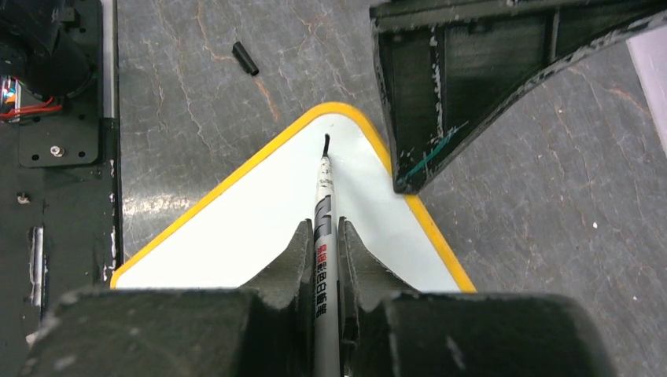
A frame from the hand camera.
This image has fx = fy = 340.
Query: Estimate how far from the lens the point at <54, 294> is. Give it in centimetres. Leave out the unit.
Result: 31.2
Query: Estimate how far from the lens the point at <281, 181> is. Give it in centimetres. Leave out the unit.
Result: 20.7
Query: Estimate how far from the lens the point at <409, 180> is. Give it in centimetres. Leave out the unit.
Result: 16.5
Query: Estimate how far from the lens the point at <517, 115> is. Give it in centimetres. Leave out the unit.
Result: 44.7
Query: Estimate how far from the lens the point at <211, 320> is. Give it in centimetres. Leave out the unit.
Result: 3.3
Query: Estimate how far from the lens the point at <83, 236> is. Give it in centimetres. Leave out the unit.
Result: 32.7
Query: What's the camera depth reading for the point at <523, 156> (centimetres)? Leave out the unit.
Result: 43.5
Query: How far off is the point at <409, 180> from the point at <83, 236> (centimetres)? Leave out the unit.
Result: 32.6
